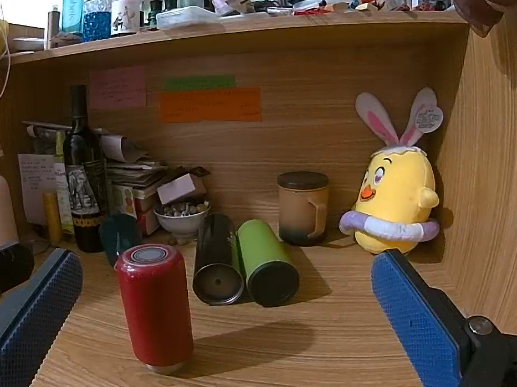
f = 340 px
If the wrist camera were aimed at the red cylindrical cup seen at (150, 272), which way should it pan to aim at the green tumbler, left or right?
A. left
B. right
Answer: B
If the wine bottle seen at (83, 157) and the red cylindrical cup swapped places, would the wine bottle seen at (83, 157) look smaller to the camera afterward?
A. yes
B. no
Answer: B
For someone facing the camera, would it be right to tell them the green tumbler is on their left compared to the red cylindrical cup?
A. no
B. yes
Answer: B
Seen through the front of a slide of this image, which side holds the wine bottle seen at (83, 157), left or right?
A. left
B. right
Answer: A
